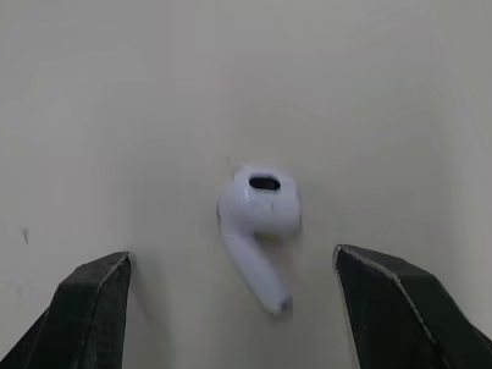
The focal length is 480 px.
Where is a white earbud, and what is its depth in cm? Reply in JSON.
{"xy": [259, 203], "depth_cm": 9.8}
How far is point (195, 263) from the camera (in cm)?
10.4
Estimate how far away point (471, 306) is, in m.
0.102
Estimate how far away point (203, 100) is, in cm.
10.4
